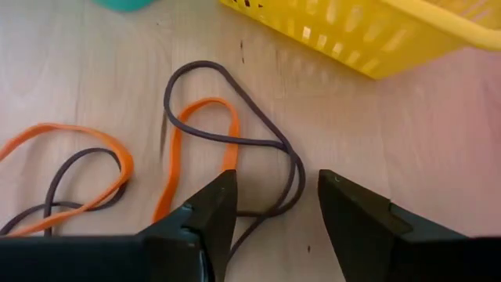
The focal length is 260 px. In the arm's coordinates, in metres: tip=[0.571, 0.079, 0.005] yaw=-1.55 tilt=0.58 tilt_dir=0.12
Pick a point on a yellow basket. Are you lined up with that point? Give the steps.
Yellow basket: pixel (381, 35)
Where the gripper would land: (275, 185)
Error right in the picture: about 0.033 m
Error up in the picture: about 0.044 m
Picture right, in the arm's axes = (cos(yaw), sin(yaw)) = (cos(-1.55), sin(-1.55)) = (0.021, -1.000)
Picture up, in the arm's axes = (-sin(yaw), cos(yaw)) = (1.000, 0.021)
Move = error right * picture right + error up * picture up = 0.033 * (0.021, -1.000) + 0.044 * (1.000, 0.021) = (0.045, -0.032) m
Goal = tip + move = (0.571, 0.079) + (0.045, -0.032) = (0.616, 0.047) m
Distance to move = sqrt(0.045^2 + (-0.032)^2) = 0.055 m
Lined up (within 0.02 m)? 0.055 >= 0.02, so no
